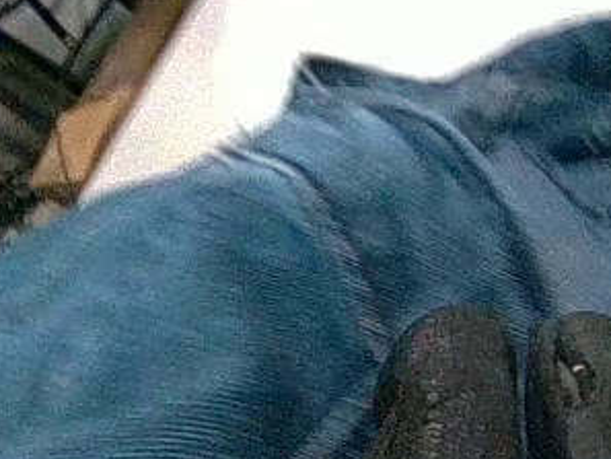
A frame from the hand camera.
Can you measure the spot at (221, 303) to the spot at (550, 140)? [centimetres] 10.9 cm
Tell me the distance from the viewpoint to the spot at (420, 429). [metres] 0.066 m
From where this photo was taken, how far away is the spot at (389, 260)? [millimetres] 123 mm
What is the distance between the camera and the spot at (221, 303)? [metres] 0.112 m
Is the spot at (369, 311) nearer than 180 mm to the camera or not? yep
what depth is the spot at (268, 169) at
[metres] 0.132 m
